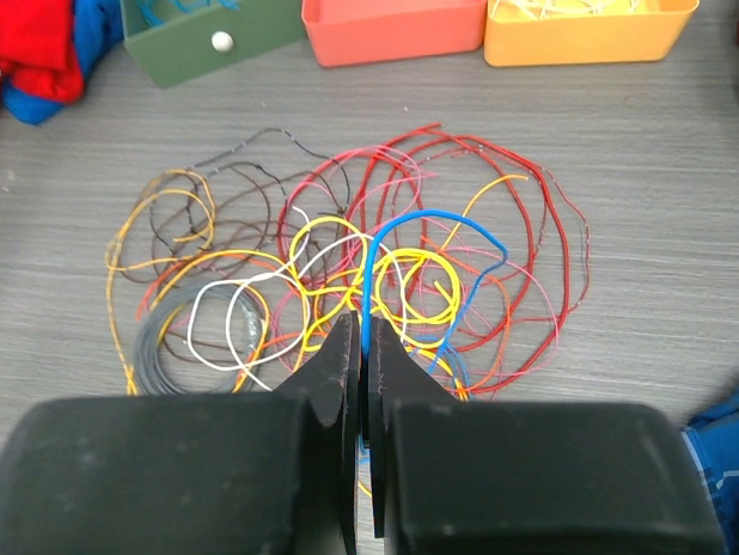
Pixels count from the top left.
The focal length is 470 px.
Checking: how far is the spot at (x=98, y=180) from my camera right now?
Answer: I'd say 49.9 cm.
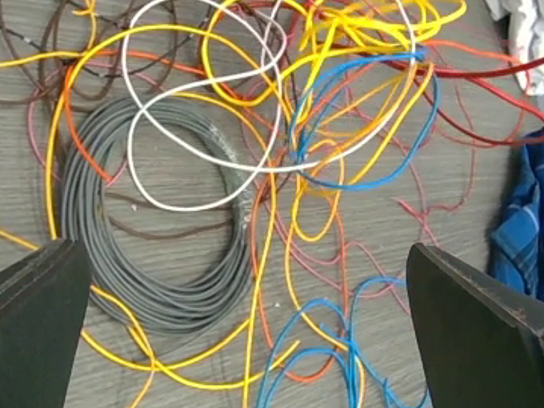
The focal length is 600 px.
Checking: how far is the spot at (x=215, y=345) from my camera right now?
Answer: I'd say 30.7 cm.
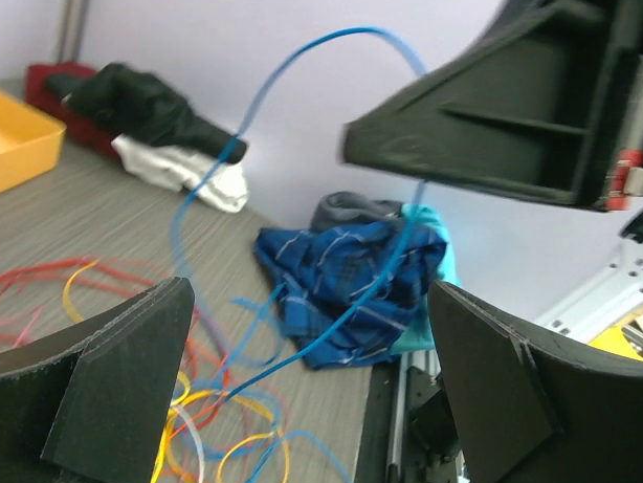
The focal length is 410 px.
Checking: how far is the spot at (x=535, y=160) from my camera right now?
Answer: I'd say 14.7 cm.
